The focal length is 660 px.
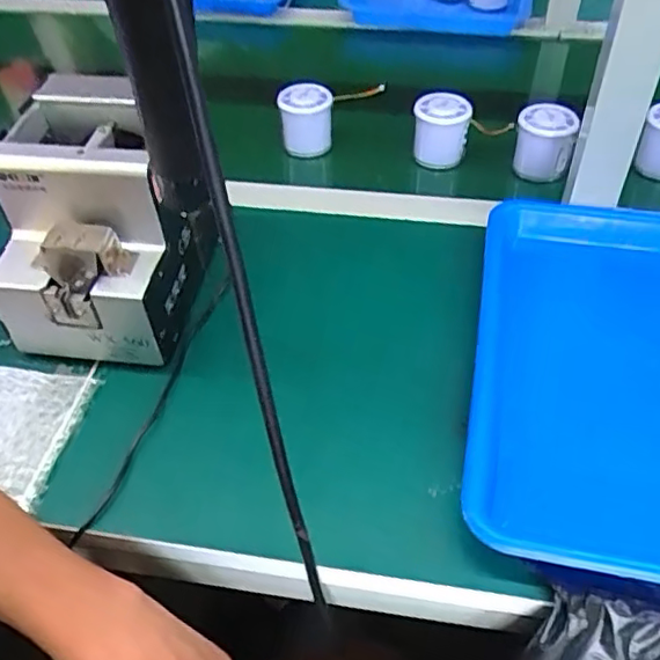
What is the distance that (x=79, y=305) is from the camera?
1.543 feet

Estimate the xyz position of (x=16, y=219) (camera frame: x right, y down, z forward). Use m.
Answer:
(-0.236, -0.083, 0.496)

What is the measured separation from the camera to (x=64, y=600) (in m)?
0.352

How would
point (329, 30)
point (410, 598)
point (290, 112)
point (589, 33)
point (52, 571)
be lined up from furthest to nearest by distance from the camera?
point (329, 30)
point (589, 33)
point (290, 112)
point (410, 598)
point (52, 571)

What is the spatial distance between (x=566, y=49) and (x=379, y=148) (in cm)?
39.9

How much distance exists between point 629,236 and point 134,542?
1.545ft

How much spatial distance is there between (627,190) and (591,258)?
0.154 meters

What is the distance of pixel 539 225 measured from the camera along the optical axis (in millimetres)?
603

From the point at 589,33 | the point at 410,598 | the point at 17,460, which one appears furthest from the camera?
the point at 589,33

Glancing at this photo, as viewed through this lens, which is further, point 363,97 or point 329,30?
point 329,30

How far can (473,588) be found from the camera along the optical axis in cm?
38.7

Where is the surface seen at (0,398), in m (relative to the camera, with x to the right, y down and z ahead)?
(-0.252, 0.053, 0.503)

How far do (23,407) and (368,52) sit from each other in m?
0.787

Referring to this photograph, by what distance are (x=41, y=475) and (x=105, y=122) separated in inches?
10.75

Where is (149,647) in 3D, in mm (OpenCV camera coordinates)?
(-98, 172, 357)

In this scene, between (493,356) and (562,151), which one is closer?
(562,151)

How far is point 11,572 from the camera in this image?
364 mm

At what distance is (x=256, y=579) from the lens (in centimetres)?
42.8

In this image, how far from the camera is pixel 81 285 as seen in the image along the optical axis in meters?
0.465

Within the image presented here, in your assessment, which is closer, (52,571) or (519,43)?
(52,571)

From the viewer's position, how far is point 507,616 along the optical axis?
400 mm

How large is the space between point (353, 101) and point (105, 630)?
1.963ft

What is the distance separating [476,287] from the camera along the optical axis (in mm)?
562
